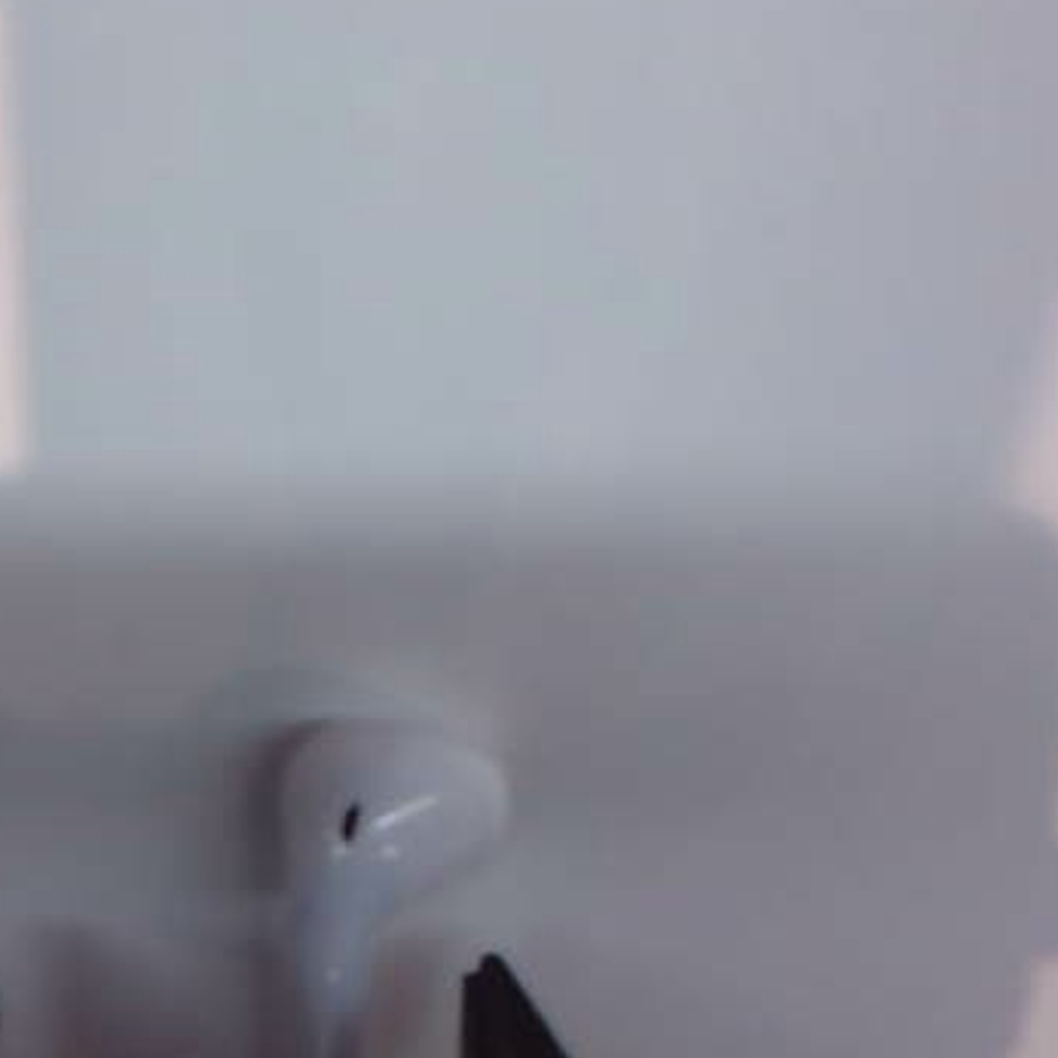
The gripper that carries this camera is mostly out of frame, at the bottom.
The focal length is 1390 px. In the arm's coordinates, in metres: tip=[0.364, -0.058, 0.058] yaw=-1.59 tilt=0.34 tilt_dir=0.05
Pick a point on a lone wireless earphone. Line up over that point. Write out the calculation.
Lone wireless earphone: at (350, 903)
Spot straight below the gripper: (260, 888)
Offset right in the image ~ 0.008 m
Offset up in the image ~ 0.001 m
Image right, in the arm's axes = (cos(yaw), sin(yaw)) = (cos(-1.59), sin(-1.59)) = (-0.019, -1.000)
Image up, in the arm's axes = (-sin(yaw), cos(yaw)) = (1.000, -0.019)
Move = offset right * image right + offset up * image up = 0.008 * (-0.019, -1.000) + 0.001 * (1.000, -0.019) = (0.001, -0.008) m
Target = tip + move = (0.364, -0.058) + (0.001, -0.008) = (0.365, -0.066) m
Distance to move = sqrt(0.001**2 + (-0.008)**2) = 0.008 m
Lined up to begin with (within 0.02 m)? 0.008 < 0.02, so yes
